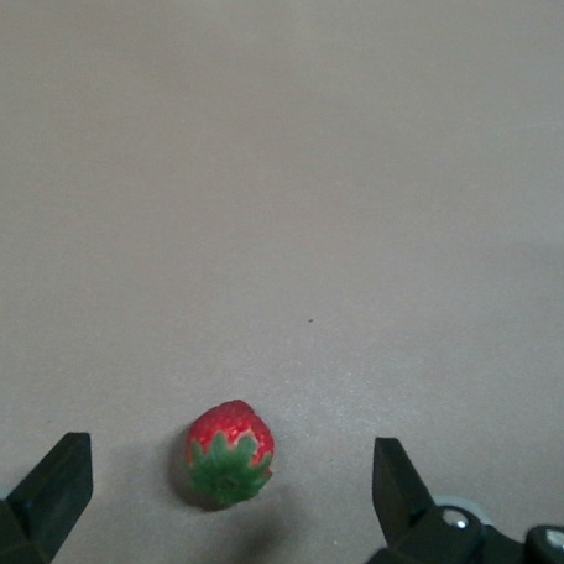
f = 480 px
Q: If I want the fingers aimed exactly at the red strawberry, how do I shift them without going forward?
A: Left 0.0 inches, up 0.5 inches
